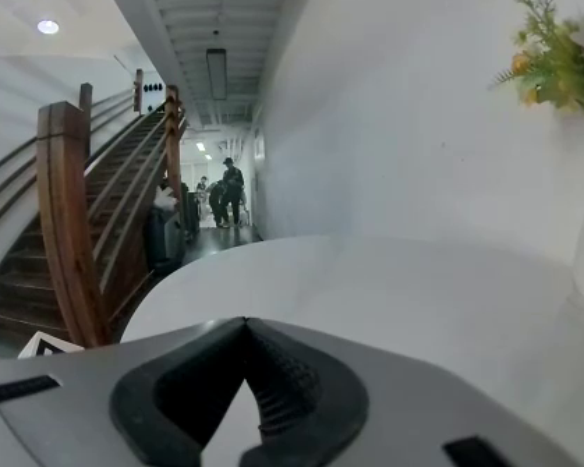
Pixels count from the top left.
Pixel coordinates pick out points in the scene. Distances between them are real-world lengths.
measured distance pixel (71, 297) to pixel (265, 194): 2.49 meters.
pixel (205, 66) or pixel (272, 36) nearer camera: Pixel (272, 36).
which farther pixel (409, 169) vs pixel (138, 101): Pixel (138, 101).
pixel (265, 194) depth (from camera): 2.88 meters.
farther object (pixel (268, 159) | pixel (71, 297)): Pixel (268, 159).
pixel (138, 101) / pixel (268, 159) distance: 4.04 meters.
